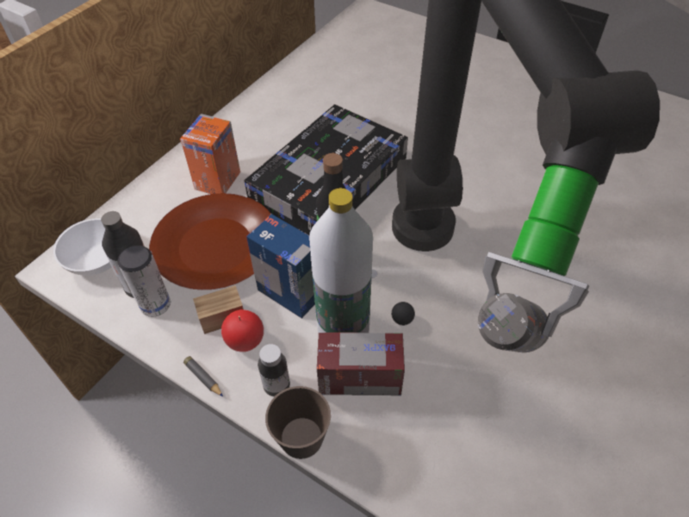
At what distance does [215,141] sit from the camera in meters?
1.122

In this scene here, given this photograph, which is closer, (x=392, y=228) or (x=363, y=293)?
(x=363, y=293)

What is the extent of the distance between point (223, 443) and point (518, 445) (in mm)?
944

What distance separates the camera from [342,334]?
2.997ft

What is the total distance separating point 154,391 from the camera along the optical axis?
1.701 m

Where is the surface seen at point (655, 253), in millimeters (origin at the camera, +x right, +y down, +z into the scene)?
(572, -9, 1112)

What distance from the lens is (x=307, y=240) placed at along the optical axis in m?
0.947

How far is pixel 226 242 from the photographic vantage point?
1.134 metres

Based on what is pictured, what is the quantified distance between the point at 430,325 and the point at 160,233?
526 mm

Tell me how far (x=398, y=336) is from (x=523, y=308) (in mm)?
305

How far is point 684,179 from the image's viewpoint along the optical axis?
4.044ft

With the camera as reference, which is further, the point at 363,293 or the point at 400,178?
the point at 400,178

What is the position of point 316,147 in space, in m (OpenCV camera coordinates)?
(-0.056, -0.222, 1.217)

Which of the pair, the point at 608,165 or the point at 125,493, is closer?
the point at 608,165

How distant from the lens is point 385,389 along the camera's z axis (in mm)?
924

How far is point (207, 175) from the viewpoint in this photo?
117.8cm

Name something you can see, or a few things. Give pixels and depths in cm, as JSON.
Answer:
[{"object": "marker", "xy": [201, 375], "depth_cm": 94.8}, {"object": "block", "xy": [217, 308], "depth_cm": 99.0}]

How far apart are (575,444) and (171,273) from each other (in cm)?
71.5
